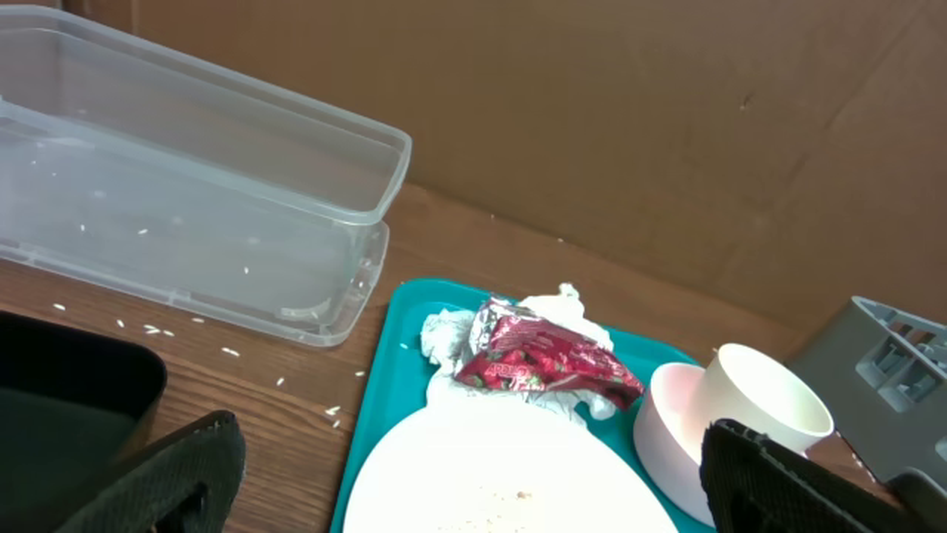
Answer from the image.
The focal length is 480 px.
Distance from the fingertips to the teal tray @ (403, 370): 245 millimetres.
